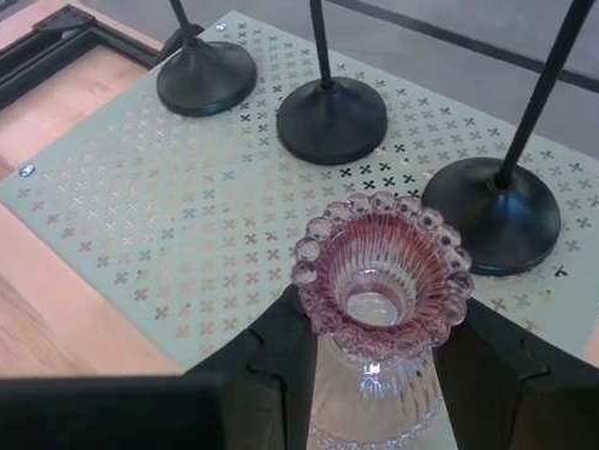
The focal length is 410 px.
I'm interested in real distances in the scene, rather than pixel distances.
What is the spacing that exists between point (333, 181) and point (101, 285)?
130 mm

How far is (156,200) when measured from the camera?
0.23 m

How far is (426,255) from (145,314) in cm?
15.7

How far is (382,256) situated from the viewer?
8.9 centimetres

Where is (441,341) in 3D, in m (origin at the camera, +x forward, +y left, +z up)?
(0.076, -0.027, -0.022)

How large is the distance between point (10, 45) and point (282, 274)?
559 millimetres

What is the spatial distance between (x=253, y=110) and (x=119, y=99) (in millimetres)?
96

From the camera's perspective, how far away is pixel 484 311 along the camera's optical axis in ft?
0.27

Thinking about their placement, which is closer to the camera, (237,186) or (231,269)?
(231,269)

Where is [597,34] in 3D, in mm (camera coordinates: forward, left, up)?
(1542, -1212, 777)

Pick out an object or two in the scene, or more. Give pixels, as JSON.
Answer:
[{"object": "pink glass holder", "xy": [372, 300]}]

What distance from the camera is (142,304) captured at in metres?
0.20

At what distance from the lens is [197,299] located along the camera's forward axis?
19.9cm

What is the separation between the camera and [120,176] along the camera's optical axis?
24.9cm

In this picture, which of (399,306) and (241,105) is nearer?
(399,306)

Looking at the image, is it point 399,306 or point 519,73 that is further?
point 519,73

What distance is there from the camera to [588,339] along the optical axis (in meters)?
0.16

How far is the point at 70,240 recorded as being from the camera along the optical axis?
0.753ft
